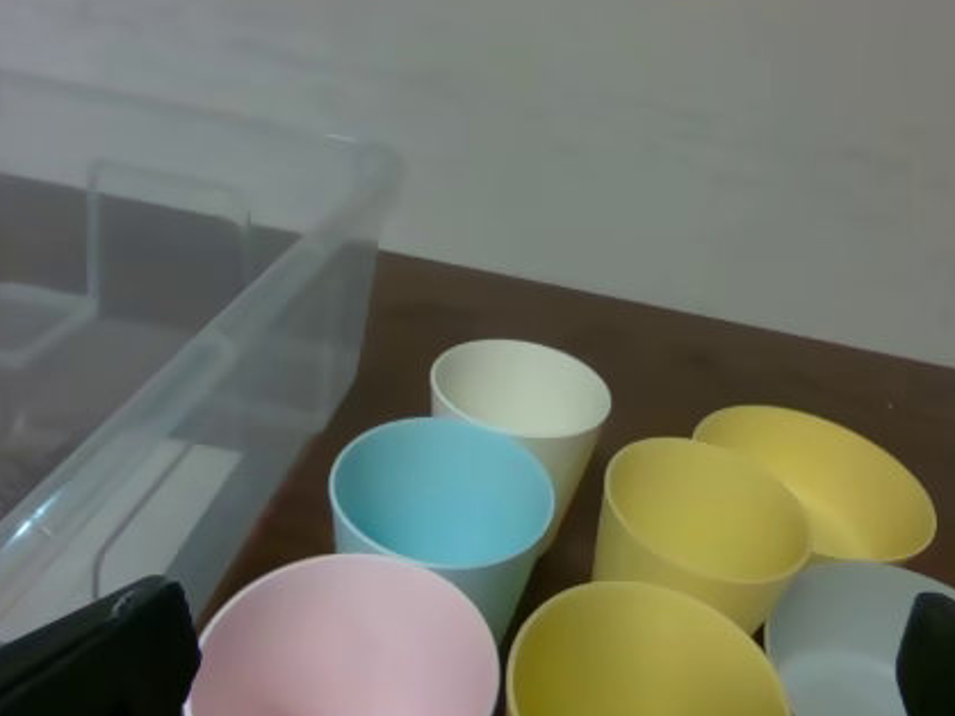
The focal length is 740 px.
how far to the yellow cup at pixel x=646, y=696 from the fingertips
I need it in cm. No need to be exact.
Distance is 16 centimetres.

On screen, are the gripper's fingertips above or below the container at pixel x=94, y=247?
The gripper's fingertips appear below the container at pixel x=94, y=247 in the picture.

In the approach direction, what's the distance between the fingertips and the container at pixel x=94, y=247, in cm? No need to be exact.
35 centimetres ahead.

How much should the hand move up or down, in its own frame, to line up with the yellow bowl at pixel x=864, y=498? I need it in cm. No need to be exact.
Go 15 centimetres down.

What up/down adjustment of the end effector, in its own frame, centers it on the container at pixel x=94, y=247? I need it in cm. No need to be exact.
The TCP, moving up or down in the tool frame to center on the container at pixel x=94, y=247, needs to go 4 centimetres down.

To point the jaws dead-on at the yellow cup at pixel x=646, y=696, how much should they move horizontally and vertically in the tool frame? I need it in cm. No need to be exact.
It's 4 centimetres right and 12 centimetres down in the gripper's frame.

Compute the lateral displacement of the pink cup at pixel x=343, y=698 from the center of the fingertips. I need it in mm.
Should be 63 millimetres left.

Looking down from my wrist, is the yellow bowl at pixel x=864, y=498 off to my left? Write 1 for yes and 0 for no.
0

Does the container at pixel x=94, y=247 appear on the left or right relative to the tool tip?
Going by the photo, left.

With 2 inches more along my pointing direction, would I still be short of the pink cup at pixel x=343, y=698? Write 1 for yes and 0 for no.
1

